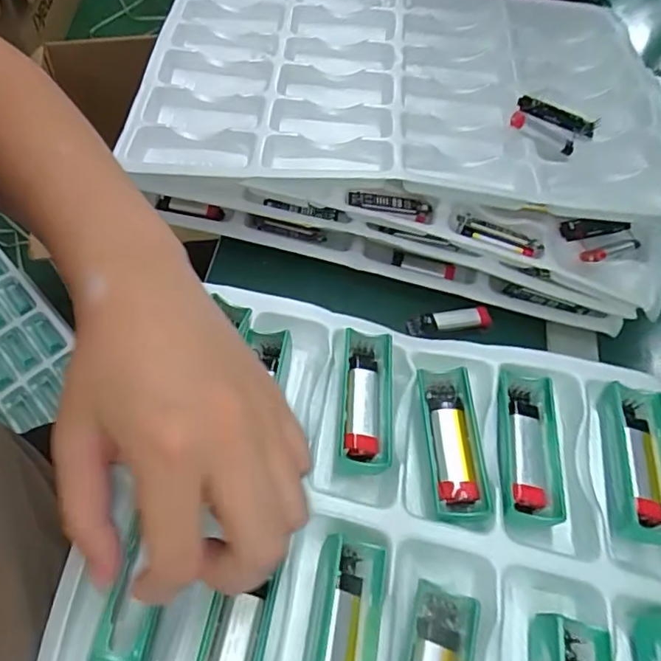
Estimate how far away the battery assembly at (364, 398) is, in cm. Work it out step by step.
Endpoints: (362, 348), (361, 462)
True size ≈ 6.5 cm
Size in the image = sqrt((362 - 361)^2 + (462 - 348)^2) = 114 px
Focal length ≈ 550 px
Distance = focal length * true size / size in the image = 550 * 6.5 / 114 = 31.4 cm
